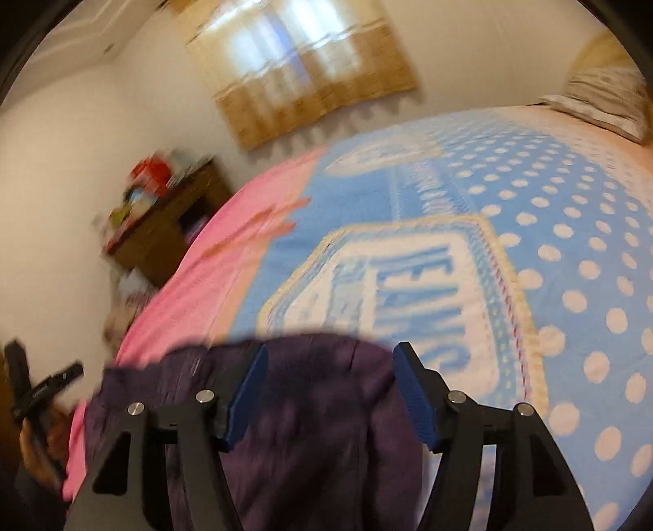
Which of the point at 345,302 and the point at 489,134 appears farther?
the point at 489,134

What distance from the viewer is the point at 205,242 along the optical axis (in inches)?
26.06

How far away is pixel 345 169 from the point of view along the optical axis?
64.5cm

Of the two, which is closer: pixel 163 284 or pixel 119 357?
pixel 119 357

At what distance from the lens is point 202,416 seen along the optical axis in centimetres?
6.3

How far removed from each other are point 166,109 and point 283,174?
1.735 m

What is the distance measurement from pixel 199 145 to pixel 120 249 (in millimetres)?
1107

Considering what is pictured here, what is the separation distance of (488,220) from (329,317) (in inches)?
9.60

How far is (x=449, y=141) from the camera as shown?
542 millimetres

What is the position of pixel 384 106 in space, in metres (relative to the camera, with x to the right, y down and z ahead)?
(0.359, -1.145, 1.340)

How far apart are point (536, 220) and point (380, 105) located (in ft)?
5.050

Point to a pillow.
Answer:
(604,102)

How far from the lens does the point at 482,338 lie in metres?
0.183

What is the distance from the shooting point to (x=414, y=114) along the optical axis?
132.7 centimetres

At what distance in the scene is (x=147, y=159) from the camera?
1.420 m

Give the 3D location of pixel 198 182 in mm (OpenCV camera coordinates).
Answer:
(-1010, -758, 1643)

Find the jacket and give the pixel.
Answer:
[318,429]

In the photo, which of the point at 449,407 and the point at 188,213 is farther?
the point at 188,213

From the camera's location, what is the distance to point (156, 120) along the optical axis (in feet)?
4.975
